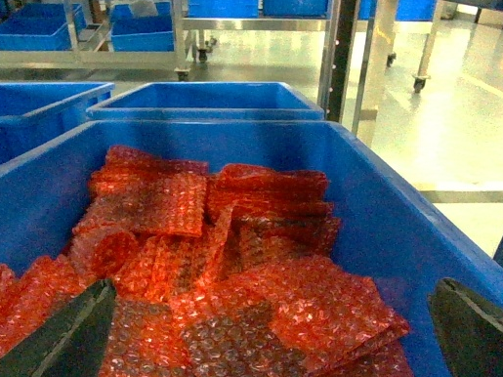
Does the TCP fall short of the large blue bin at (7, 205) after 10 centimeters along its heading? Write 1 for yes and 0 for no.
1
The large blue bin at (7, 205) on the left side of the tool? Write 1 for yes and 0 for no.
1
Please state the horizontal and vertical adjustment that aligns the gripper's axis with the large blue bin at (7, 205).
left 20.8 centimeters / down 10.1 centimeters
